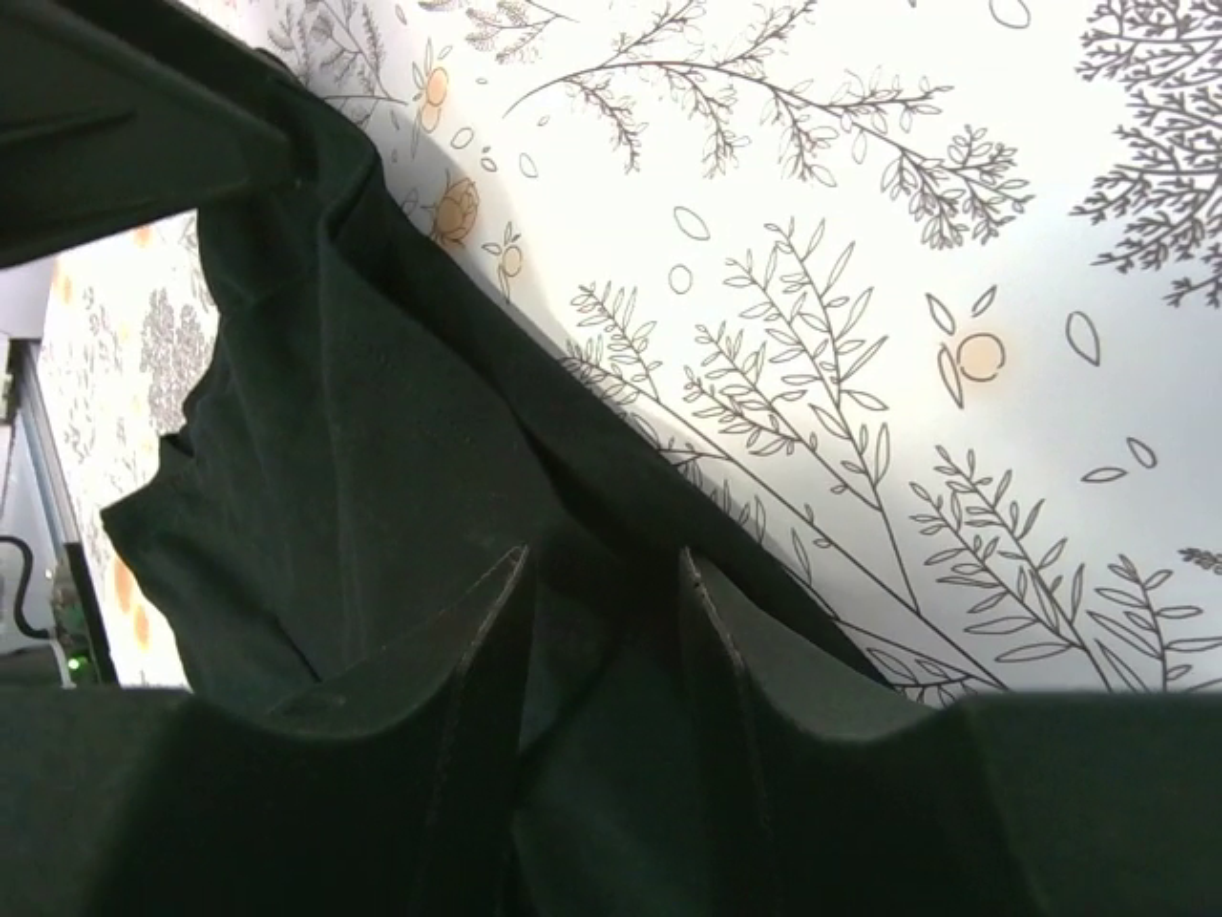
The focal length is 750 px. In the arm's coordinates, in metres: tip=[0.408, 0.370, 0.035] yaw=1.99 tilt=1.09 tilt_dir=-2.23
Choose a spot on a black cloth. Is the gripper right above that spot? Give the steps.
Black cloth: pixel (379, 438)
Where the gripper would land: (627, 560)
Gap right in the image ~ -0.061 m
Gap up in the image ~ 0.027 m
Image right, in the arm's axes = (cos(yaw), sin(yaw)) = (cos(1.99), sin(1.99)) = (-0.407, 0.913)
Image up, in the arm's axes = (-sin(yaw), cos(yaw)) = (-0.913, -0.407)
Move = gap right * image right + gap up * image up = -0.061 * (-0.407, 0.913) + 0.027 * (-0.913, -0.407) = (0.000, -0.067) m
Target = tip + move = (0.408, 0.370) + (0.000, -0.067) = (0.408, 0.303) m
Length of the move = sqrt(0.000**2 + (-0.067)**2) = 0.067 m
Lined up (within 0.02 m)? 0.067 >= 0.02, so no
